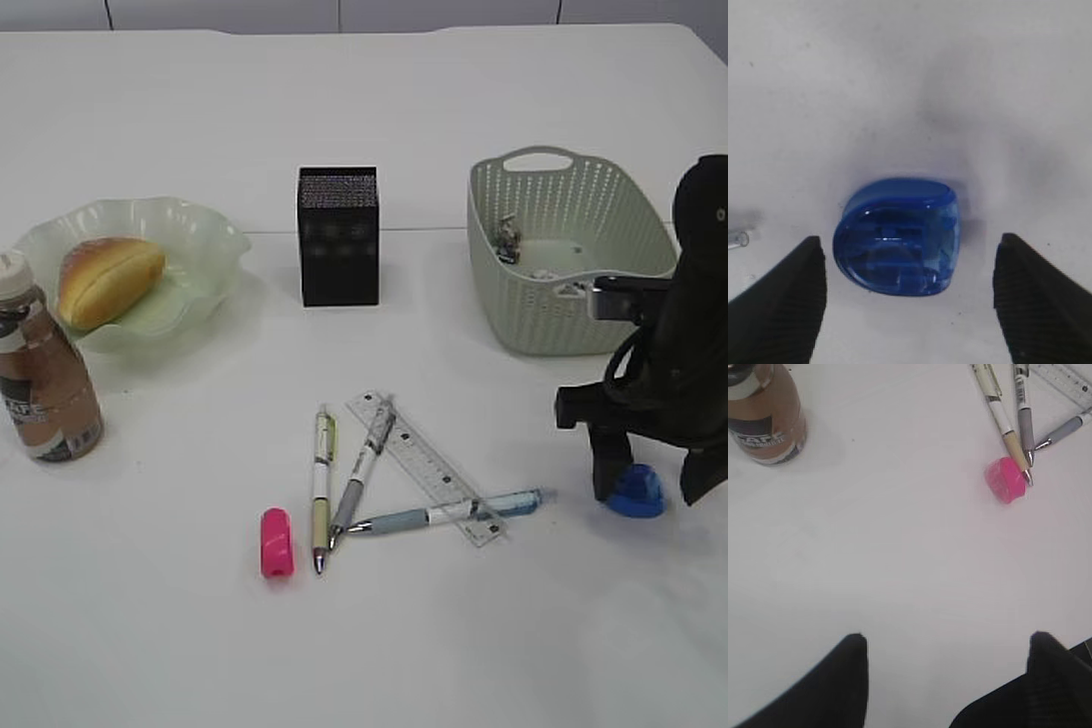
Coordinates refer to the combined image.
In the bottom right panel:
**Question:** Relative to the hand, does the coffee near [754, 410] fall on the left or right? Use a full sentence.
**Answer:** In this image, the coffee near [754, 410] sits on the gripper's left.

**Question:** Based on this wrist cam shot, is the small pink block near [1005, 478] left of where the TCP is now? Return a boolean.
**Answer:** false

**Question:** Compute the distance along the gripper's forward axis from the finger tips to the coffee near [754, 410]. Use a full sentence.
**Answer:** Looking down the gripper's axis, the fingertips are behind the coffee near [754, 410] by 18 centimetres.

**Question:** Gripper vs the coffee near [754, 410] in the camera picture: move up or move down to point straight at it? Use a full sentence.
**Answer:** To be aimed dead at the coffee near [754, 410], I should move in my camera view up.

**Question:** gripper pushed 12 centimetres where it points... still short of the small pink block near [1005, 478]? Return a boolean.
**Answer:** true

